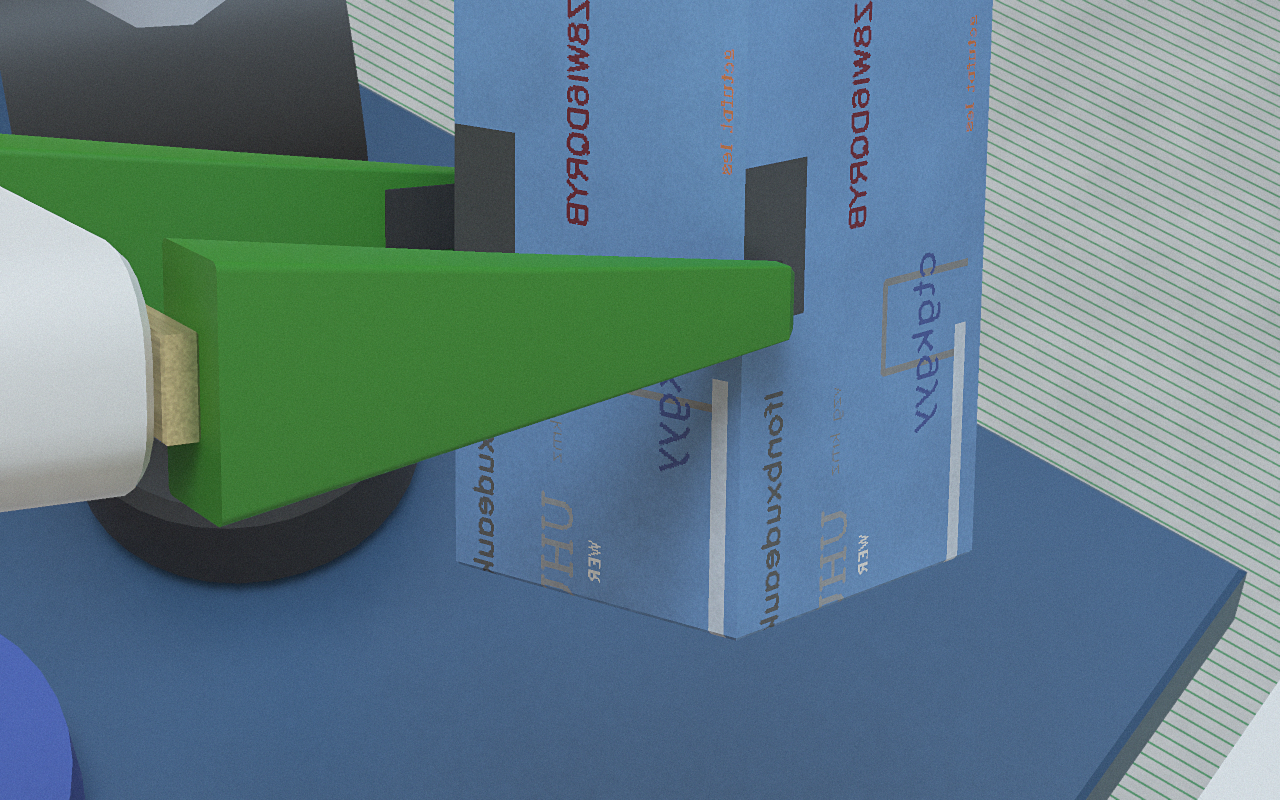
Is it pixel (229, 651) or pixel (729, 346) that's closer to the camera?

The nearer one is pixel (729, 346).

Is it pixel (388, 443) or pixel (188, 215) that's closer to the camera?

The nearer one is pixel (388, 443).

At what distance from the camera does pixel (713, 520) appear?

It's about 54.0 cm away.

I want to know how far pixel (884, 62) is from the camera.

I'd say 54.6 cm.

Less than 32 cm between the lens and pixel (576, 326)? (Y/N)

N

